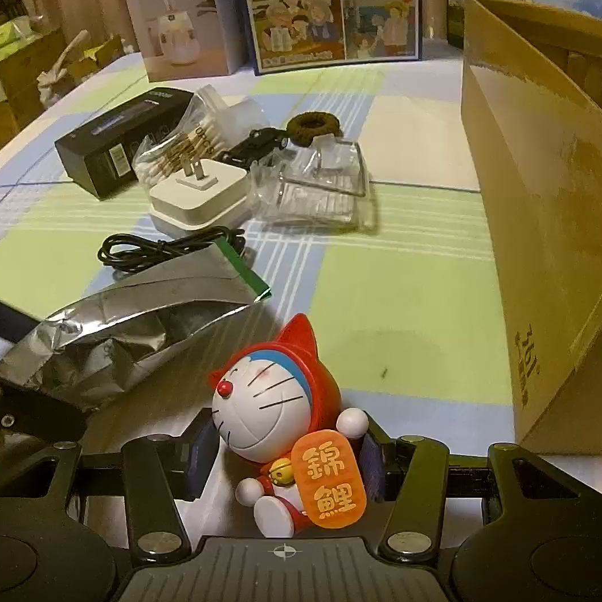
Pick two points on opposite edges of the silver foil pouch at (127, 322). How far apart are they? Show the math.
Physical size ≈ 3.8 cm
Edges: (104, 288), (158, 367)
Size in pixels = √((158 − 104)² + (367 − 288)²) = 96 px
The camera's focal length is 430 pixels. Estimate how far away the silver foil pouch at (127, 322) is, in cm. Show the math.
Depth = focal length × physical size ÷ size in pixels = 430 × 3.8 ÷ 96 = 17.0 cm
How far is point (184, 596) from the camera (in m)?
0.046
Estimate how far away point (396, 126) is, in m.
0.351
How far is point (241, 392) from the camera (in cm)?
12.1
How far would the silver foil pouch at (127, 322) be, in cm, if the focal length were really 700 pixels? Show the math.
Depth = focal length × physical size ÷ size in pixels = 700 × 3.8 ÷ 96 = 27.7 cm
